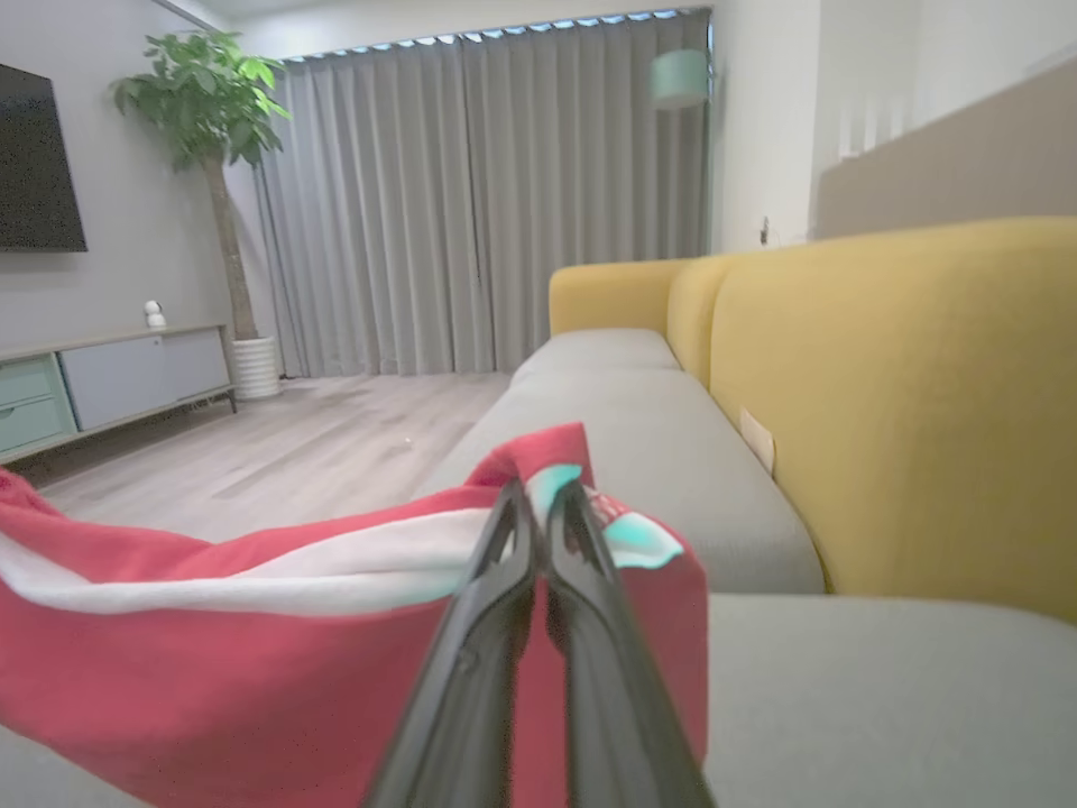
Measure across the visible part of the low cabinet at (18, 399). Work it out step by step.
Physical size ≈ 36.6 cm
Opposite edges: (12, 352), (27, 455)
Apparent size = √((27 − 12)² + (455 − 352)²) = 104 px
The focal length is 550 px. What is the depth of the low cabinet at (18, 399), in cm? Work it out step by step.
Distance = focal length × physical size / apparent size = 550 × 36.6 / 104 = 193.6 cm
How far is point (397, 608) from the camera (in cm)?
11.1
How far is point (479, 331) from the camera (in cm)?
386.2
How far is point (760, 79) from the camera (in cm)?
216.2
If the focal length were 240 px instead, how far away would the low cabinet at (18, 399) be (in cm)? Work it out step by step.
Distance = focal length × physical size / apparent size = 240 × 36.6 / 104 = 84.5 cm
